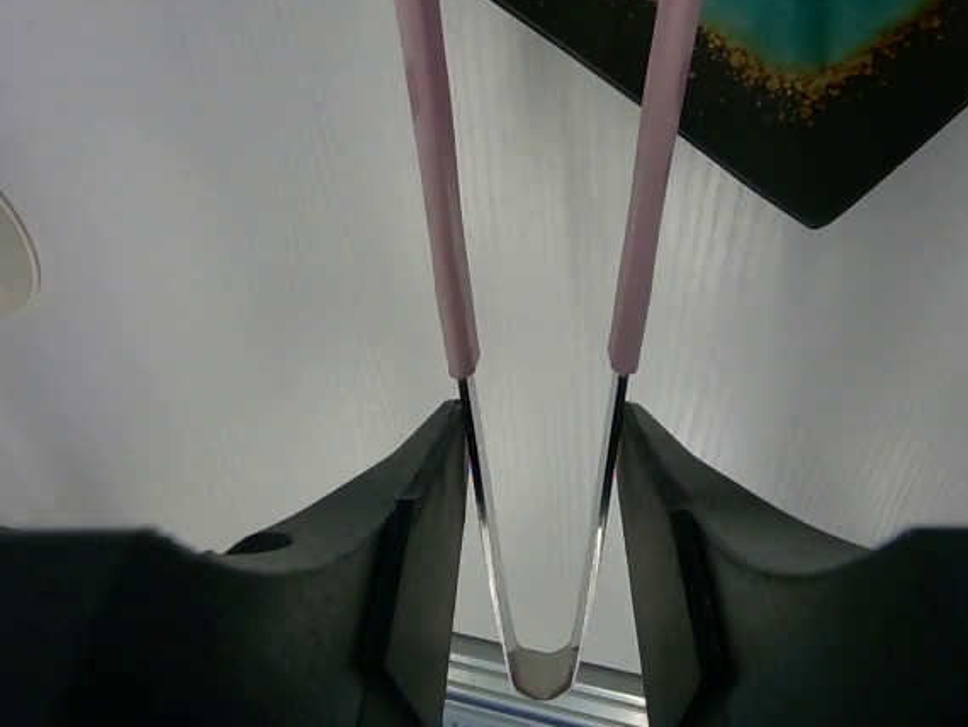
Are my finger tips less than 7 cm off from the black tray at <799, 99>? Write 1 for yes and 0 for no. Answer: 0
